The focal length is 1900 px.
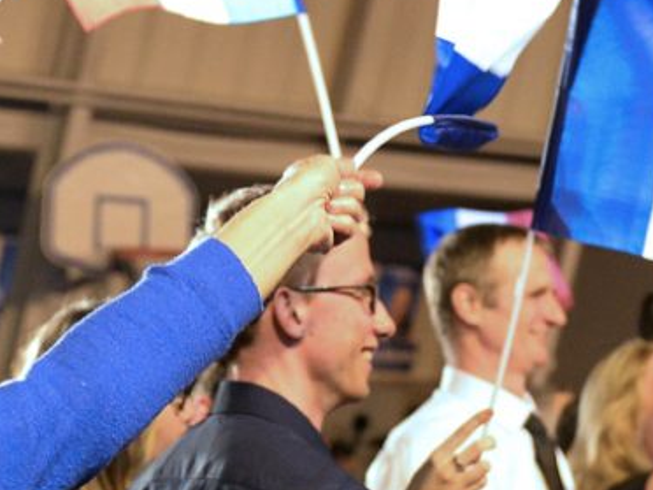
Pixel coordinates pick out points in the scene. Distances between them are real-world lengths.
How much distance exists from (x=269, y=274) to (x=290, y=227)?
0.22 ft

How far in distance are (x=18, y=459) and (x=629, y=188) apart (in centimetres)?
197

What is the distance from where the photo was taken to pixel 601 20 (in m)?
3.43

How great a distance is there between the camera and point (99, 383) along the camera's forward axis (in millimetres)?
1669

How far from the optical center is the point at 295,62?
9.57m

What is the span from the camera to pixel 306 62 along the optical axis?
941 cm

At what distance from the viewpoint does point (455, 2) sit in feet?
9.20

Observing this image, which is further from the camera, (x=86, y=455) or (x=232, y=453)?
(x=232, y=453)

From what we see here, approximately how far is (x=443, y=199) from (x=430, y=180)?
1.03 feet

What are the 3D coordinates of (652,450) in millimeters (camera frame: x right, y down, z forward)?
(732, 464, 4429)

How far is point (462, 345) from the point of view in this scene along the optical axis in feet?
12.0

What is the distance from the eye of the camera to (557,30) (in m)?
10.3

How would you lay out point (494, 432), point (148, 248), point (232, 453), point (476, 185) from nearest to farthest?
point (232, 453), point (494, 432), point (148, 248), point (476, 185)

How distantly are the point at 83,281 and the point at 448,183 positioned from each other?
7.67 feet

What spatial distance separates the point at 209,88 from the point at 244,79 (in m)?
0.20

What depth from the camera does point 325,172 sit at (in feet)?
6.46

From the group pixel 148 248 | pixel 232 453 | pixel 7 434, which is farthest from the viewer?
pixel 148 248

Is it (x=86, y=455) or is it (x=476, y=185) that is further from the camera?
(x=476, y=185)

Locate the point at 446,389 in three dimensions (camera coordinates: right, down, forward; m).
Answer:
(0.22, 0.27, 3.64)

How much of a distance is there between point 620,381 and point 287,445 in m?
2.07

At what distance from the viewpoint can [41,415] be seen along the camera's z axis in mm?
1652

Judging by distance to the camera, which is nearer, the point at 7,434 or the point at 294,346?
the point at 7,434

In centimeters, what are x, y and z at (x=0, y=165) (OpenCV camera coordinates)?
(-156, -38, 902)
